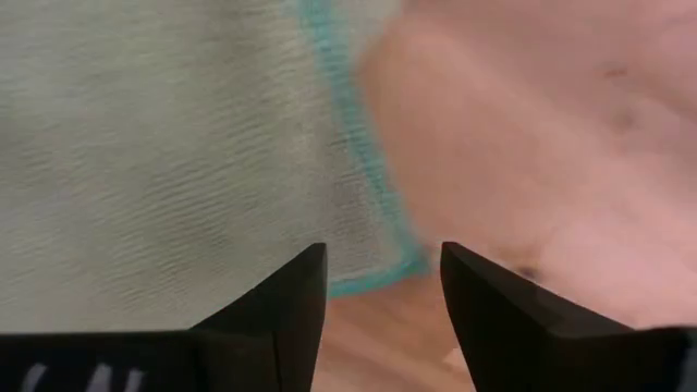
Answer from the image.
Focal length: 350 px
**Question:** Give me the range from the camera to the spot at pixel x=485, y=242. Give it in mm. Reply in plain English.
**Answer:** The depth of the spot at pixel x=485, y=242 is 119 mm.

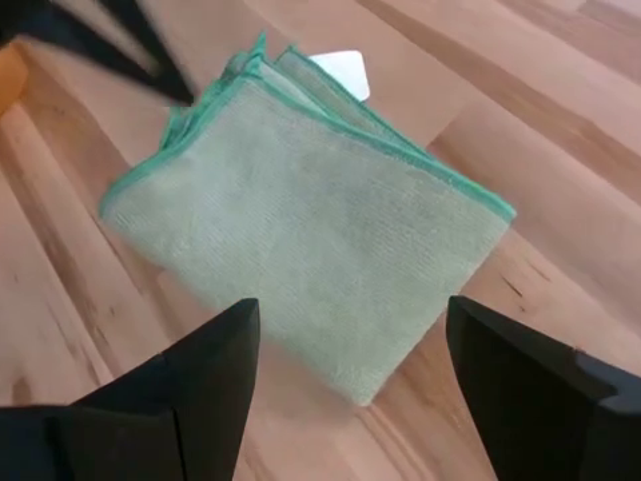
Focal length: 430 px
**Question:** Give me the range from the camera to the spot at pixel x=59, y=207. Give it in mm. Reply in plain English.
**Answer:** The depth of the spot at pixel x=59, y=207 is 316 mm.

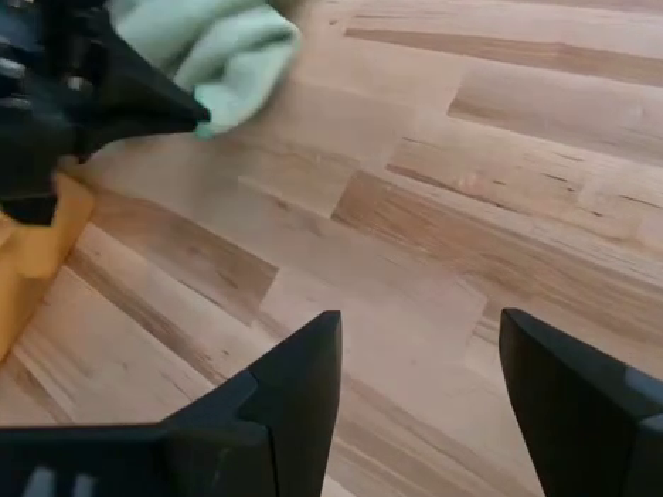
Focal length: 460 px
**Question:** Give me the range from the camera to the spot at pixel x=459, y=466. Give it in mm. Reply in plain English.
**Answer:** The depth of the spot at pixel x=459, y=466 is 225 mm.

